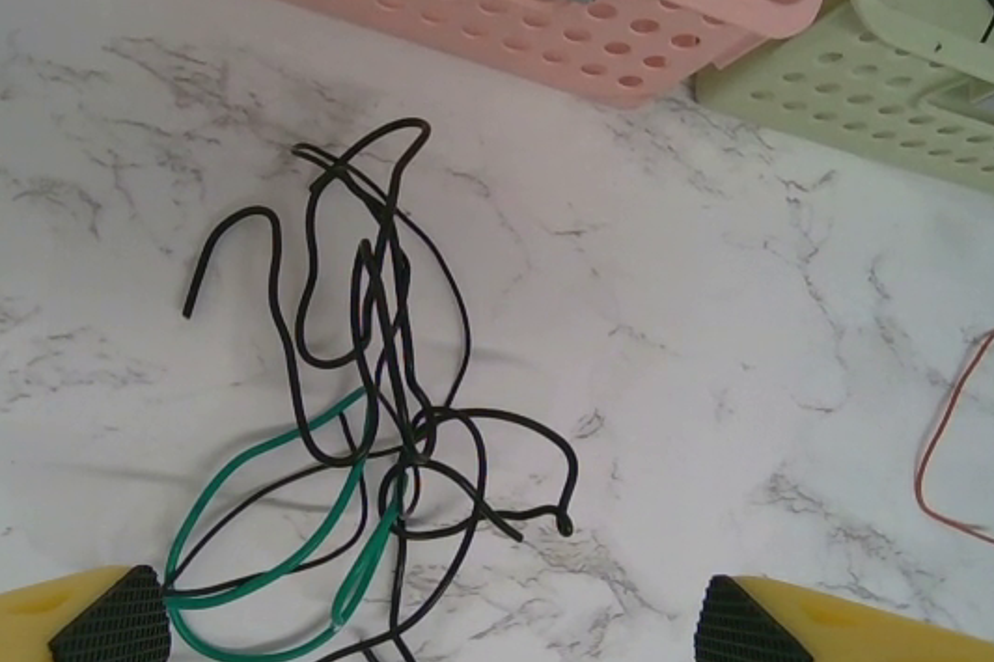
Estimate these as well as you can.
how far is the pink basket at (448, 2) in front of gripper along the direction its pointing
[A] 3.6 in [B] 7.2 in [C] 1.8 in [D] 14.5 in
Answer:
B
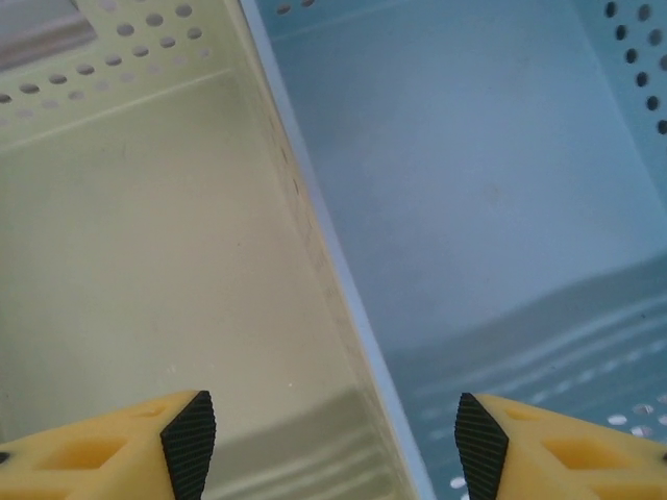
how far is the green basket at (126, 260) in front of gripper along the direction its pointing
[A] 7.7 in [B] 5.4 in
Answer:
B
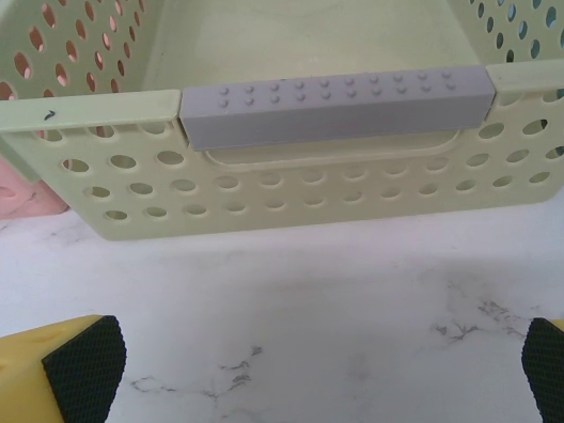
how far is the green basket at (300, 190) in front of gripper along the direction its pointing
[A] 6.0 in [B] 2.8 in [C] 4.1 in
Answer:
B
